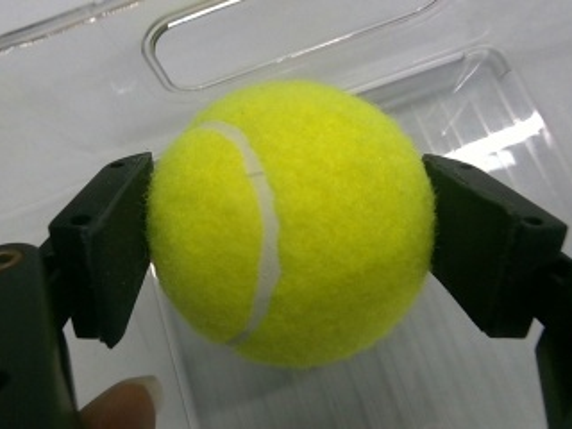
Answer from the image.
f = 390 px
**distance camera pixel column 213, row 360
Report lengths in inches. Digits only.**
5.3

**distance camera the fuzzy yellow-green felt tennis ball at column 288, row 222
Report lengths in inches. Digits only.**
3.1

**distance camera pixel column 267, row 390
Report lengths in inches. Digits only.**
5.2

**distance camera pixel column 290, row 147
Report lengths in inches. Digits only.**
3.2

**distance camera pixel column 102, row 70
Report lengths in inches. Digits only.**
6.6

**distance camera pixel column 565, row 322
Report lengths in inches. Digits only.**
2.9

